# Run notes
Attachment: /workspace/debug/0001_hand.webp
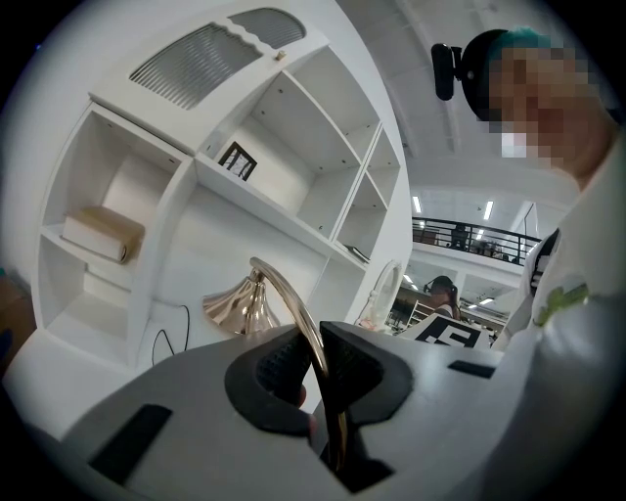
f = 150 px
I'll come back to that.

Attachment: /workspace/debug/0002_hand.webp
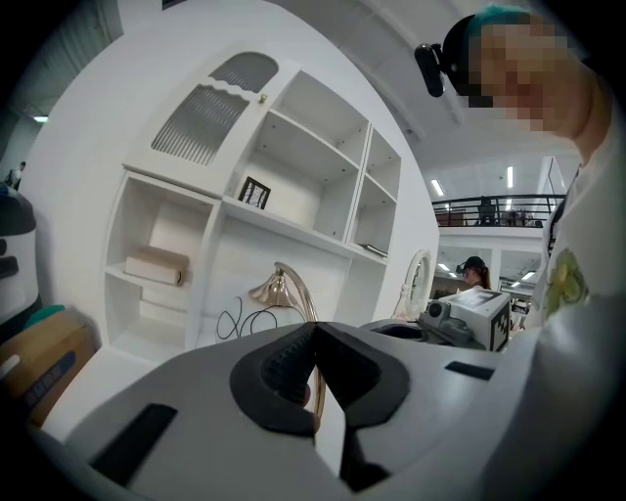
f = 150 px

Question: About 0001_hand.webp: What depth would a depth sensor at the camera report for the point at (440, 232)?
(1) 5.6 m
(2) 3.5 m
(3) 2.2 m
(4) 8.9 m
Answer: 2

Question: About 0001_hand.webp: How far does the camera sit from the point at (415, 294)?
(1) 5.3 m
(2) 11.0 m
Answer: 1

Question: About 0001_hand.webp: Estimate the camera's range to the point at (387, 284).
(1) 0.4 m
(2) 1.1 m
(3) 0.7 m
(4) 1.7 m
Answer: 4

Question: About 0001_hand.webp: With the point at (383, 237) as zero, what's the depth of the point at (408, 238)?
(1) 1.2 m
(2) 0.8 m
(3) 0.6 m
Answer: 3

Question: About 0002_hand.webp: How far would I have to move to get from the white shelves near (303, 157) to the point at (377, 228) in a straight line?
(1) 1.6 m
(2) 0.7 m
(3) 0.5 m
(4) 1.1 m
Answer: 3

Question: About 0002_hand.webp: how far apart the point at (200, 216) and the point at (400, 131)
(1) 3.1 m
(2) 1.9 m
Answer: 2

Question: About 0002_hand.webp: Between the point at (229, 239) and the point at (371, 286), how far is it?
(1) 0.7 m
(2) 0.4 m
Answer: 1

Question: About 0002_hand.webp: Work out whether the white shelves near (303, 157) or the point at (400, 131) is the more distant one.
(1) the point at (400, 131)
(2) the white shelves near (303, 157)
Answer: 1

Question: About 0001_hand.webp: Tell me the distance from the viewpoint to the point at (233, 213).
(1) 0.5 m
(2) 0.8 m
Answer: 1

